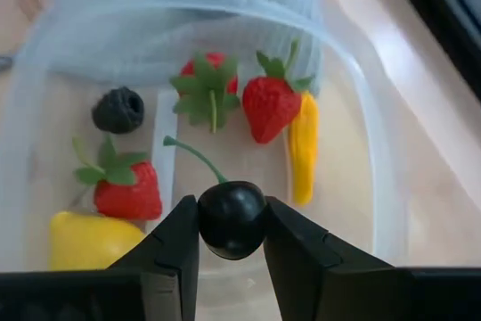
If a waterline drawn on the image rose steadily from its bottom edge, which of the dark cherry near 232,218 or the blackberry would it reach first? The dark cherry.
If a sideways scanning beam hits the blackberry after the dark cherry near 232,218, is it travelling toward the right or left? Left.
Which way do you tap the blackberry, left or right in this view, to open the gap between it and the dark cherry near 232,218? Left.
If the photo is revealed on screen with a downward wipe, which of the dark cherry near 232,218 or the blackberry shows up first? The blackberry.
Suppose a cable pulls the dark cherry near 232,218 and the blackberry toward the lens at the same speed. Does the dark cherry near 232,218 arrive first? Yes.
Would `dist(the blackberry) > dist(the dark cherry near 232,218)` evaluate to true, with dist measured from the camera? Yes.
